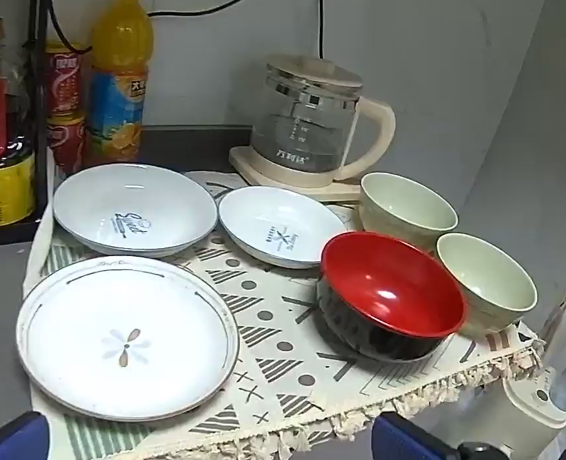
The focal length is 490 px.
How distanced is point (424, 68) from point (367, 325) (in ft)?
2.391

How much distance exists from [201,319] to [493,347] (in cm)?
38.6

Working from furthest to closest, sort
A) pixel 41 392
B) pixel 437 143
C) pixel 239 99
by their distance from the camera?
pixel 437 143 → pixel 239 99 → pixel 41 392

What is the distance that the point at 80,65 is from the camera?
0.589 m

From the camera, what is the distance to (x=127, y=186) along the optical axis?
0.622 m

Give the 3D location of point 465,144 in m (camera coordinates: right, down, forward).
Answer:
(0.475, -0.230, 1.200)

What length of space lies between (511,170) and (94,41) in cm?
106.6

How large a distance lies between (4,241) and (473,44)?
101.5 centimetres

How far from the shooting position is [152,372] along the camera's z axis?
0.402 metres

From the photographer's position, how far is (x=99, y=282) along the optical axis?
0.460 meters

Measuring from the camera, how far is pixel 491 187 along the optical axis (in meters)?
1.277

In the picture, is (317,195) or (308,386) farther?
(317,195)

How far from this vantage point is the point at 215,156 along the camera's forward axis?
78.6cm

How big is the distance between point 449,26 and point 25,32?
2.665 ft

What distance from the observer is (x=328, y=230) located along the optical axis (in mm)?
659

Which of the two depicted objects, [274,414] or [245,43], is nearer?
[274,414]

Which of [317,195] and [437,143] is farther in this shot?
[437,143]

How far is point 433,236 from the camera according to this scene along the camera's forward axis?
2.080 feet

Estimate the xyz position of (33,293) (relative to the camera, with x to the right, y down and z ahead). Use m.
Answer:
(-0.228, 0.054, 0.405)

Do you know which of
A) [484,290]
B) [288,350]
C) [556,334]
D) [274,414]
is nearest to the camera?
[274,414]

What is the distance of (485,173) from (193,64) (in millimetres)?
897

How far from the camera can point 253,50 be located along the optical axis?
30.21 inches

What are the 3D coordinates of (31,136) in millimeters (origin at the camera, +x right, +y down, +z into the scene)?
(-271, -111, 484)
